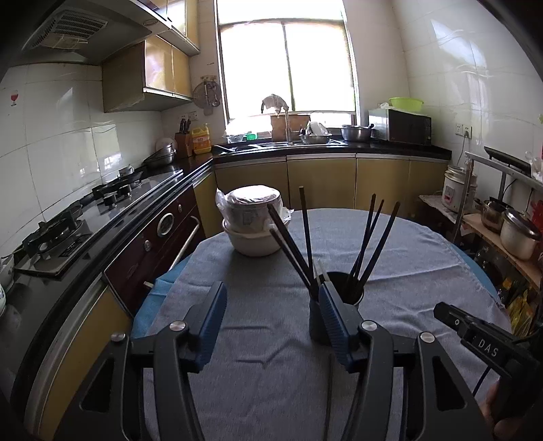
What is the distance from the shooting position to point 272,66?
4.350 ft

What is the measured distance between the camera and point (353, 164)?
44.59 inches

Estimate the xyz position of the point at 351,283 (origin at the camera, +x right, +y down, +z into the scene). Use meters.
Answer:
(0.123, 0.077, 0.295)

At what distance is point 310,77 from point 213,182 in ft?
4.065

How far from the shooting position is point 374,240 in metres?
0.551

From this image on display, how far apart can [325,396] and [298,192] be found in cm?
111.0

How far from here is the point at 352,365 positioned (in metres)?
0.063

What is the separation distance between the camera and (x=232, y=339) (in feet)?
1.078

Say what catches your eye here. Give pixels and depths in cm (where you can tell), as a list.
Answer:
- plastic-wrapped container (253, 207): 46.9 cm
- white bowl (251, 243): 49.8 cm
- stove (85, 217)
- cup (319, 326)

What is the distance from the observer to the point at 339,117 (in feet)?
5.068

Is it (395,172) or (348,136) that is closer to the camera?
(395,172)

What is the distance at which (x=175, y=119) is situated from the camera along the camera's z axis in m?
1.445

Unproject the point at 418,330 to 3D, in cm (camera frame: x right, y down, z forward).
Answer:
(26.8, 17.8, 27.9)

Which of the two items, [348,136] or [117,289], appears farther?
[348,136]

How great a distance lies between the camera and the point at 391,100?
3.937 feet

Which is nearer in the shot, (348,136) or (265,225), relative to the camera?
(265,225)

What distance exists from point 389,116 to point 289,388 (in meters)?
1.571

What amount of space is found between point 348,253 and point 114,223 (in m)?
0.602
